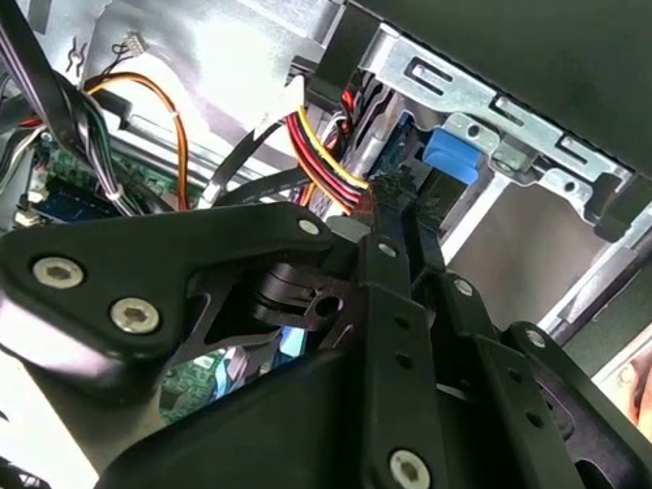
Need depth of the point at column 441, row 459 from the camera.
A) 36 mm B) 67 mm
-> B)
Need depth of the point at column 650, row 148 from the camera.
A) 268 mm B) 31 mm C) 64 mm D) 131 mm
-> D)
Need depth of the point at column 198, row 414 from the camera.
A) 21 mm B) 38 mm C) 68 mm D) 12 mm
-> C)
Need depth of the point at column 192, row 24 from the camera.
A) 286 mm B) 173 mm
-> A)
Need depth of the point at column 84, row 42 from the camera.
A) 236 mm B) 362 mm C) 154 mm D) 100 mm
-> A)
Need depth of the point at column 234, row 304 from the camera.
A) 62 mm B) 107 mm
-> B)
